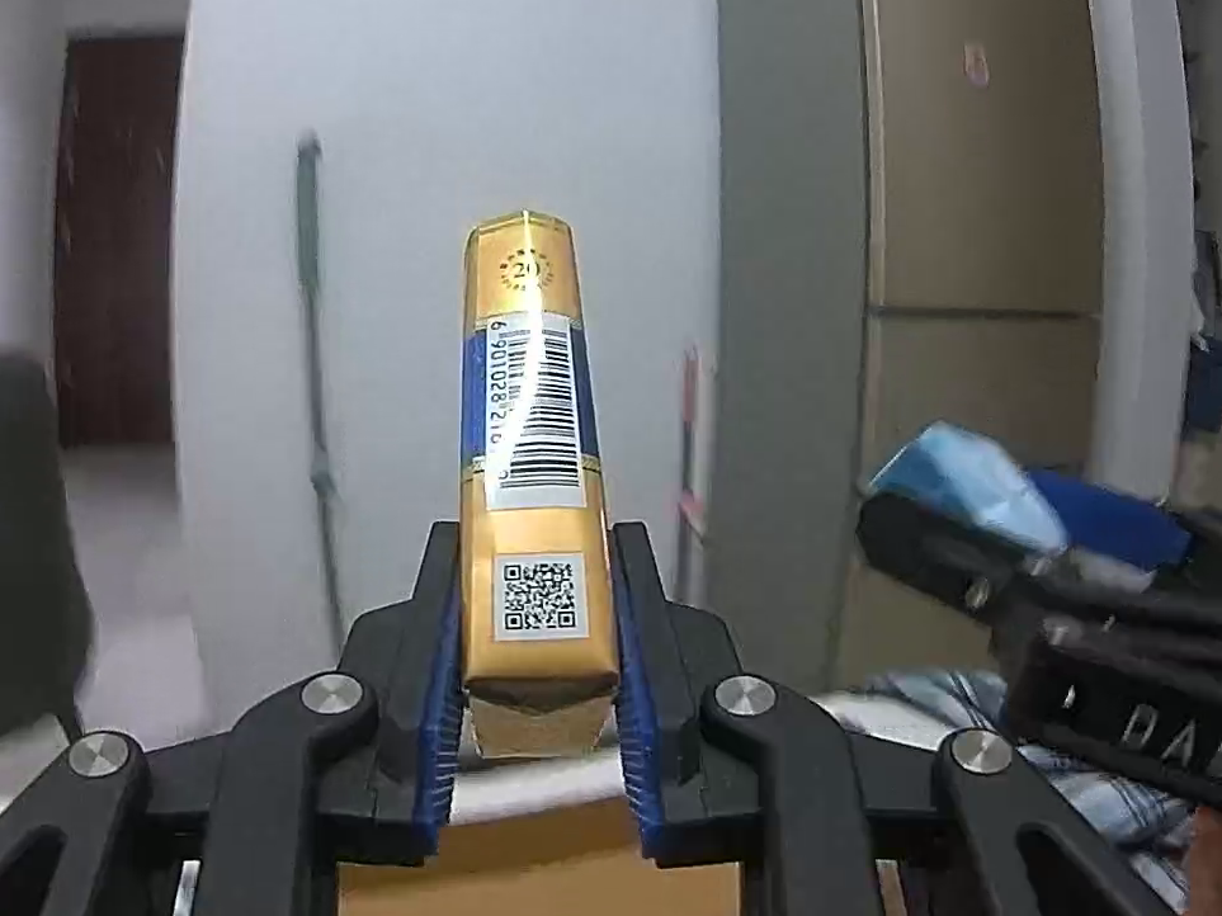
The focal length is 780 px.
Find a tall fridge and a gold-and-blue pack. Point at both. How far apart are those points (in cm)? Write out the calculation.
Tall fridge: at (961, 199), depth ≈ 95.5 cm
Gold-and-blue pack: at (536, 491), depth ≈ 10.8 cm
Offset across the image ≈ 62.3 cm
Depth offset = 95.5 − 10.8 = 84.7 cm
Straight-line distance = √(offset across the image² + depth offset²) = √(62.3² + 84.7²) = 105.1 cm
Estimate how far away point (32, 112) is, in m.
3.034
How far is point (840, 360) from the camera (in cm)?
102.9
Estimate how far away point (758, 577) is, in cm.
125.5
